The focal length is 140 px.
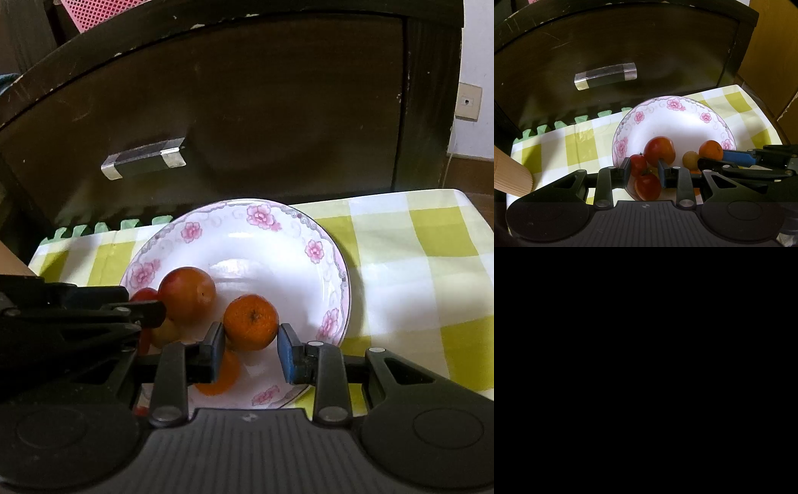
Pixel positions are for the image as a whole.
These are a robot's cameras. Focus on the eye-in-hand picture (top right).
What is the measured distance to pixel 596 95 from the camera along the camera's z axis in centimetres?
22.3

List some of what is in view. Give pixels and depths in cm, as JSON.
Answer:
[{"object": "tomato", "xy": [647, 186], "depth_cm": 14.4}]

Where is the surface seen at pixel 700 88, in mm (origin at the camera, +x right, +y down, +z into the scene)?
(114, -83, 275)

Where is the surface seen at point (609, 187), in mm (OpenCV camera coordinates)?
(-22, 35, 78)

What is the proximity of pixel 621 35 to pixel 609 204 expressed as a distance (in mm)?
184

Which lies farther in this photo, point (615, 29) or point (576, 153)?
point (576, 153)

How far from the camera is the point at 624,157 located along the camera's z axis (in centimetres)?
19.3

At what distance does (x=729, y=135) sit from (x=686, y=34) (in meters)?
0.167

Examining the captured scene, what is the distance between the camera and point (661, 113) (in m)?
0.238

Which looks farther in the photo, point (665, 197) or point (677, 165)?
point (677, 165)

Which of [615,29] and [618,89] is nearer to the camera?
[615,29]

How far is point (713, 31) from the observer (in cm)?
16.7

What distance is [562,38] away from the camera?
5.10 inches

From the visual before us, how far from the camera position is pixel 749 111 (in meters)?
0.253

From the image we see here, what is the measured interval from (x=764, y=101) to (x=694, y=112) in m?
0.634

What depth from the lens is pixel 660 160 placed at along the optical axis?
148 mm

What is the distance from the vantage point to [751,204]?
4.6cm

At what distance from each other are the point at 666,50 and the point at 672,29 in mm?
35
